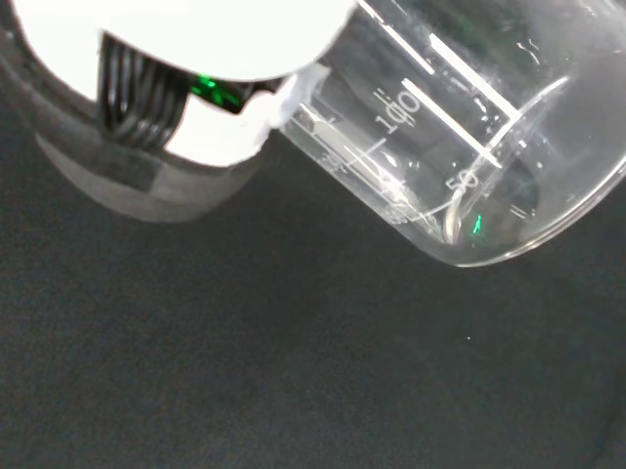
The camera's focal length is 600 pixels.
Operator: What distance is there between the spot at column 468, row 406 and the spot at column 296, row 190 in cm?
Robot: 12.6cm
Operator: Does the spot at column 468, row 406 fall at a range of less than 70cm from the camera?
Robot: yes
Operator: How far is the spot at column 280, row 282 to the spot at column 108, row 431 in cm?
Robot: 9.2cm
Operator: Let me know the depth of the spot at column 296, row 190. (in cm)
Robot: 26.4cm
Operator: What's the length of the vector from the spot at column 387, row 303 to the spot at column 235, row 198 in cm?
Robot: 8.3cm
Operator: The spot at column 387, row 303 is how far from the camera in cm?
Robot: 26.9cm
